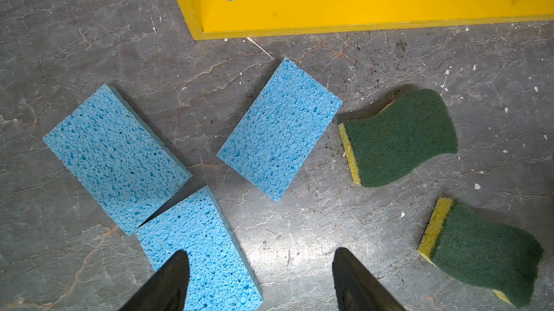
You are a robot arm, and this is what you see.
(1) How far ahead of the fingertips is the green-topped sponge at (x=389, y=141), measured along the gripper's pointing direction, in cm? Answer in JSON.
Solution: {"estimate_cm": 12.7}
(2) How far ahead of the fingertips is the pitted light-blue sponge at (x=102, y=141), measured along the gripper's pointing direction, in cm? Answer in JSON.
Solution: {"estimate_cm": 11.6}
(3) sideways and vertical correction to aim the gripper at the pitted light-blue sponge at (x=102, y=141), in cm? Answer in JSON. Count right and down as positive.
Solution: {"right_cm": -15.3, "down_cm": -0.5}
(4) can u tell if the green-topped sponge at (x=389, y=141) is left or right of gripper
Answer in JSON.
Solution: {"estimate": "right"}
